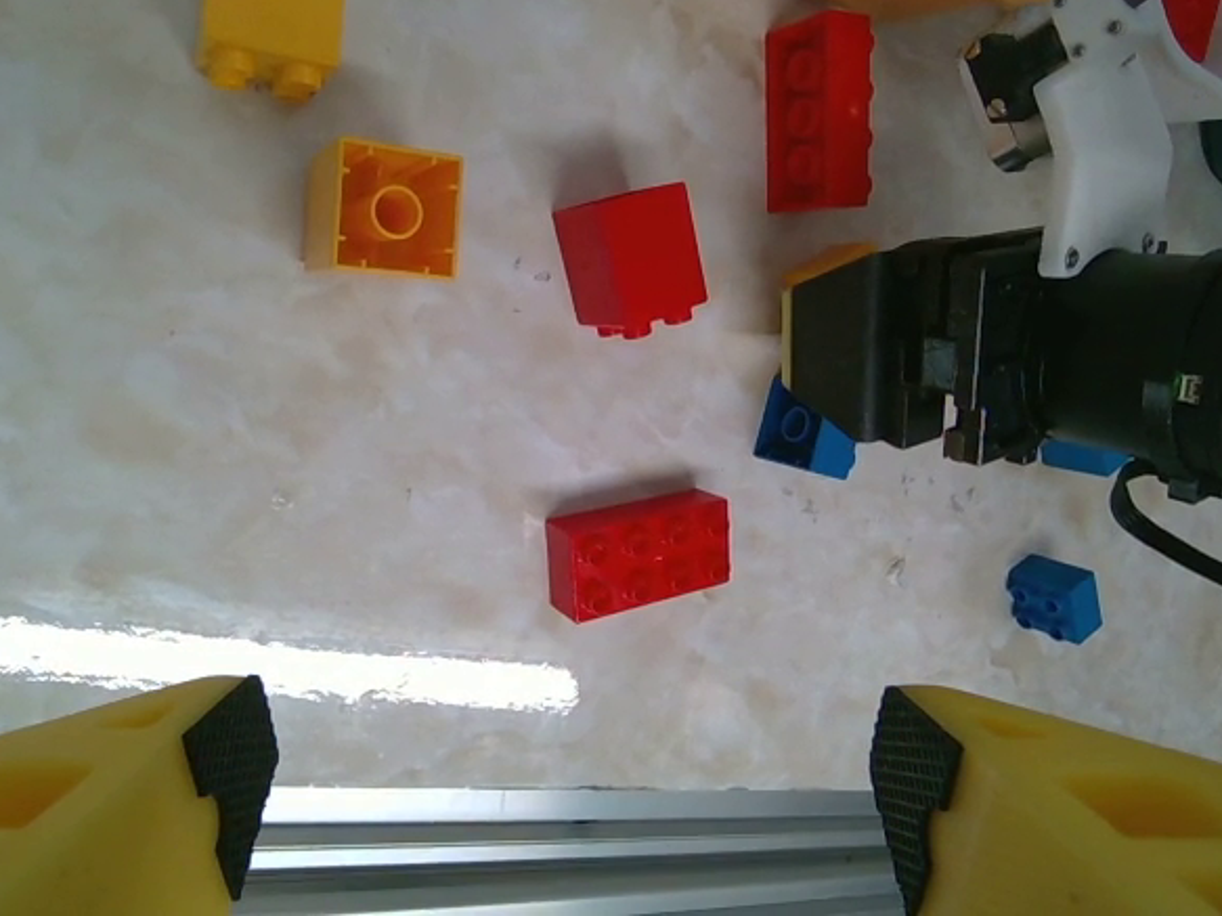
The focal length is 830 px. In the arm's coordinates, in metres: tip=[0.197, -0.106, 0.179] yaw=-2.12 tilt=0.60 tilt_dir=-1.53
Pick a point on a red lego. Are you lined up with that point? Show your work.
Red lego: pixel (619, 558)
Spot straight below the gripper: (287, 467)
Offset right in the image ≈ 0.101 m
Offset up in the image ≈ -0.037 m
Image right, in the arm's axes = (cos(yaw), sin(yaw)) = (cos(-2.12), sin(-2.12)) = (-0.522, -0.853)
Image up, in the arm's axes = (-sin(yaw), cos(yaw)) = (0.853, -0.522)
Move = offset right × image right + offset up × image up = 0.101 × (-0.522, -0.853) + (-0.037) × (0.853, -0.522) = (-0.084, -0.067) m
Goal = tip + move = (0.197, -0.106) + (-0.084, -0.067) = (0.113, -0.173) m
Distance to move = √((-0.084)² + (-0.067)²) = 0.107 m
Lined up (within 0.02 m)? 0.107 ≥ 0.02, so no
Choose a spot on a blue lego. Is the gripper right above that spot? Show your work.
Blue lego: pixel (1053, 592)
Spot straight below the gripper: (287, 467)
Offset right in the image ≈ 0.339 m
Offset up in the image ≈ -0.085 m
Image right, in the arm's axes = (cos(yaw), sin(yaw)) = (cos(-2.12), sin(-2.12)) = (-0.522, -0.853)
Image up, in the arm's axes = (-sin(yaw), cos(yaw)) = (0.853, -0.522)
Move = offset right × image right + offset up × image up = 0.339 × (-0.522, -0.853) + (-0.085) × (0.853, -0.522) = (-0.249, -0.245) m
Goal = tip + move = (0.197, -0.106) + (-0.249, -0.245) = (-0.052, -0.351) m
Distance to move = √((-0.249)² + (-0.245)²) = 0.349 m
Lined up (within 0.02 m)? 0.349 ≥ 0.02, so no
